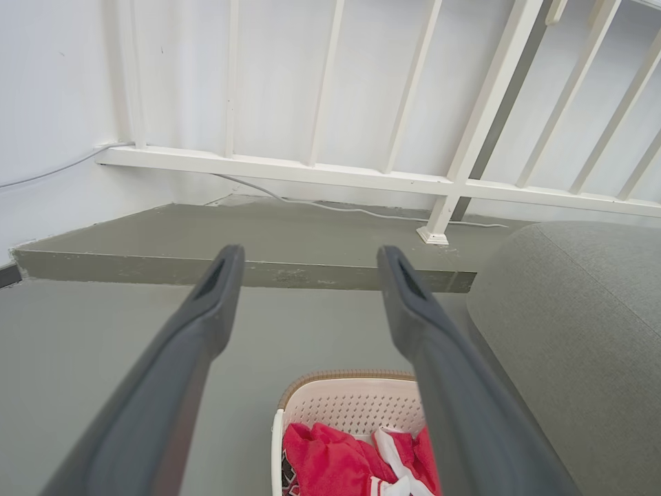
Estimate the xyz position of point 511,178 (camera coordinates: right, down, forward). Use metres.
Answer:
(0.594, -0.230, 1.146)

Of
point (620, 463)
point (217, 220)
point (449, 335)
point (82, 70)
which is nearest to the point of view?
point (449, 335)

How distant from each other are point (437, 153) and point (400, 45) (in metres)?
0.355

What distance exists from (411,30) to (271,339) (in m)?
0.862

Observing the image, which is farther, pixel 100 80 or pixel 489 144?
pixel 489 144

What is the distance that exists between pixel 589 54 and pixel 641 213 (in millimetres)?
564

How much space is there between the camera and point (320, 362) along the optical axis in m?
0.659

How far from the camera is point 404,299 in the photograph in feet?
0.273

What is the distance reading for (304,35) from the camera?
0.845 m

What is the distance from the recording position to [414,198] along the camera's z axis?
1127 mm

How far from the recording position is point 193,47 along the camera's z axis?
0.725 metres

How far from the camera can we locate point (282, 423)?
16.71 inches

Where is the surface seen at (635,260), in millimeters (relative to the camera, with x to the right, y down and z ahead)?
(450, 19, 519)

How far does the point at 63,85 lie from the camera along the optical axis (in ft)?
1.804

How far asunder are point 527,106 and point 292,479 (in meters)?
1.123

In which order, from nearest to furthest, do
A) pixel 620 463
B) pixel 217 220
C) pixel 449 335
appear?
pixel 449 335 < pixel 620 463 < pixel 217 220

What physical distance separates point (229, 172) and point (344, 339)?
1.491 ft

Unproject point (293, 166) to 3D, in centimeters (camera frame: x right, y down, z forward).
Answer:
(-8.7, -19.3, 78.1)

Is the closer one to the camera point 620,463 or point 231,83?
point 620,463

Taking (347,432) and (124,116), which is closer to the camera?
(347,432)

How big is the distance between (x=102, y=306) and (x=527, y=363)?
786mm

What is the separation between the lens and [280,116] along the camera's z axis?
3.122 feet

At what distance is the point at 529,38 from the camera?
89.5 centimetres
